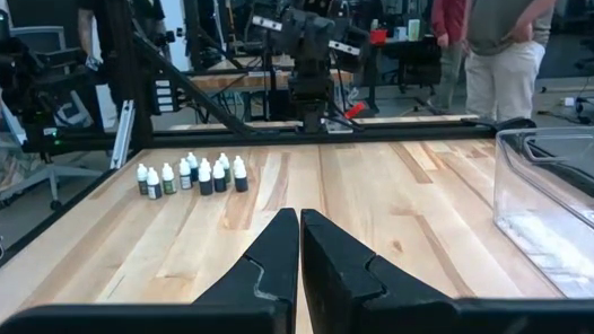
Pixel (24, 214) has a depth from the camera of 2.29 meters.
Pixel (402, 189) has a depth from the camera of 0.55 meters.
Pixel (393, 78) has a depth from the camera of 4.58 meters.
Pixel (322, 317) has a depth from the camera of 0.08 meters.
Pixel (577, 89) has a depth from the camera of 4.49 meters.
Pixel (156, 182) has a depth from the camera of 0.54 meters.
